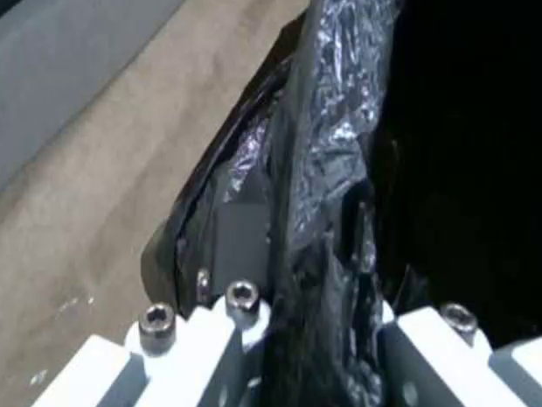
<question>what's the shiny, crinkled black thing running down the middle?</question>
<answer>black plastic bag liner</answer>
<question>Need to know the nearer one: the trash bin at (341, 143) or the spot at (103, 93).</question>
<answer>The trash bin at (341, 143).</answer>
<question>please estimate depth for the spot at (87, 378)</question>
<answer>It's 7.4 cm away.</answer>
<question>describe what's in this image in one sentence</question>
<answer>A close-up of white gripper fingers with metal screws on either side of a shiny black plastic liner, with a dark opening on the right and a beige floor on the left.</answer>
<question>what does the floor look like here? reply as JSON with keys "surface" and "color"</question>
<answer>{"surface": "floor", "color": "beige"}</answer>
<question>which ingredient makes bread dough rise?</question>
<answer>yeast</answer>
